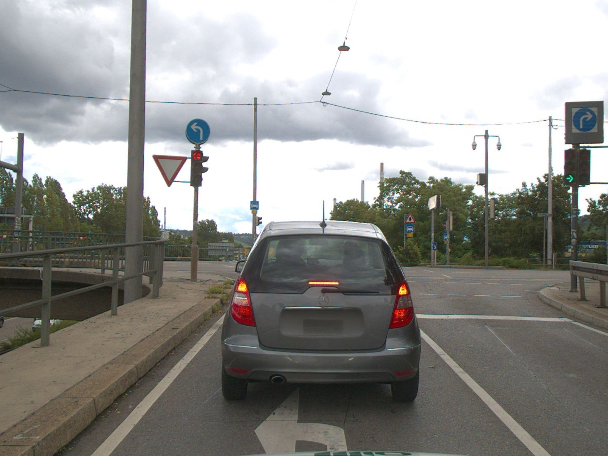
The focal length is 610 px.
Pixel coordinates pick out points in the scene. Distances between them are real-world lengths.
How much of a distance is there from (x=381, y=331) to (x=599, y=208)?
177 ft

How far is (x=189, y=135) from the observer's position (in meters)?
15.4

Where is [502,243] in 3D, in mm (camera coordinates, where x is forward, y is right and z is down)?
(49584, 16202, 1227)

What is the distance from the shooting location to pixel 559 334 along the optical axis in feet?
30.0

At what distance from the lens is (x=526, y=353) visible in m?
7.66

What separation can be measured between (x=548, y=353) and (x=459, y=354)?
1186 mm

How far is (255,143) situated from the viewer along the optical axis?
46.6 m

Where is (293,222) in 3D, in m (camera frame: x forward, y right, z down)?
(5.59, -0.09, -0.05)

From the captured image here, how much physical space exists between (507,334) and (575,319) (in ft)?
9.05

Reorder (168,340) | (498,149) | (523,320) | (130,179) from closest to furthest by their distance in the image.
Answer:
(168,340) → (523,320) → (130,179) → (498,149)

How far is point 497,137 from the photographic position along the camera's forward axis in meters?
29.1

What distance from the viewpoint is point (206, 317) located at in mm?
9803

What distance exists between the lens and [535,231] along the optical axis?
157ft

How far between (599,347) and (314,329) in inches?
197

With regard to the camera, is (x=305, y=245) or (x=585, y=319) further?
(x=585, y=319)

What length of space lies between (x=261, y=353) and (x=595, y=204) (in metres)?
54.2

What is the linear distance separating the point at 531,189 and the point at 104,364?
161ft

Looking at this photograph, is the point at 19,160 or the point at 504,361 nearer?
the point at 504,361

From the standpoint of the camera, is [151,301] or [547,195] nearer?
[151,301]

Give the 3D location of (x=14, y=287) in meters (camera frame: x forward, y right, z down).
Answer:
(17.94, -8.27, 1.62)

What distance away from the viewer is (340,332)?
197 inches

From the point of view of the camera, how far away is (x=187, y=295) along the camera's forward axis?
12325mm

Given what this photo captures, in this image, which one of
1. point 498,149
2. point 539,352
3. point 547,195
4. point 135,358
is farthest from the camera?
point 547,195
